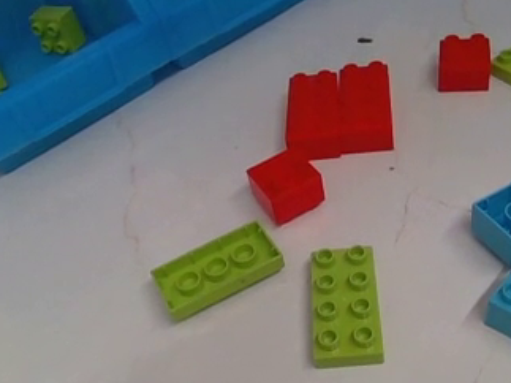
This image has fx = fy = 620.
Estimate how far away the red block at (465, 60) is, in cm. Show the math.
Real span ≈ 3.3 cm
Opposite edges: (465, 40), (465, 91)
Span in pixels = 91 - 40 = 51 px
Distance from the camera = focal length · real span / span in pixels = 620 · 3.3 / 51 = 40.1 cm
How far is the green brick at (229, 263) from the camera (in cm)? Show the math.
Real span ≈ 6.3 cm
Opposite edges: (163, 297), (272, 242)
Span in pixels = √((272 - 163)² + (297 - 242)²) = 122 px
Distance from the camera = focal length · real span / span in pixels = 620 · 6.3 / 122 = 32.0 cm
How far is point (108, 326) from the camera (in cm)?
32.3
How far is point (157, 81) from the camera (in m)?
0.463
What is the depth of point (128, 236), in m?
0.363
